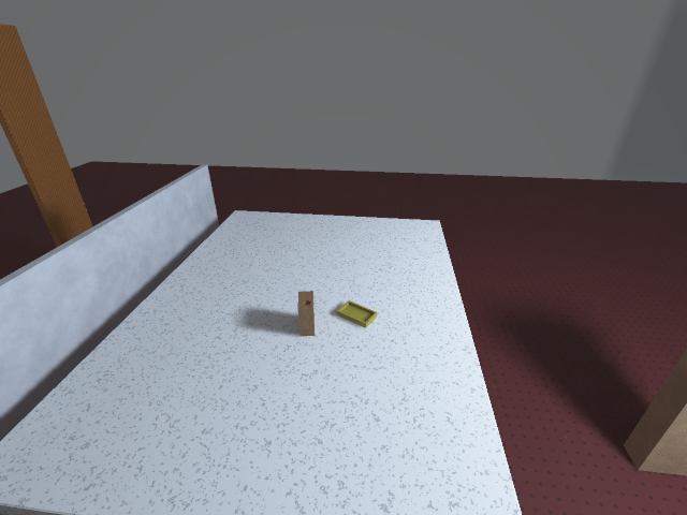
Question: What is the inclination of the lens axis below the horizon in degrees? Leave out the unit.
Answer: 30

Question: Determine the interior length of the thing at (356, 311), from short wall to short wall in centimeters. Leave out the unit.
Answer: 7.2

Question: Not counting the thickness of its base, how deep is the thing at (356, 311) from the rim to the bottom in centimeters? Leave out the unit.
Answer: 0.8

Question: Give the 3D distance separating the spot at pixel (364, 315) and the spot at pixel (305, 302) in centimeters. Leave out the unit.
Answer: 15.2

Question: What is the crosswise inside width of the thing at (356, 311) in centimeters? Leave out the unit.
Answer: 4.1

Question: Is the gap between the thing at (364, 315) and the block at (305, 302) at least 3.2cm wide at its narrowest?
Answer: yes

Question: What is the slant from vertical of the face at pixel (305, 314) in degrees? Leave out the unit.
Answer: 0

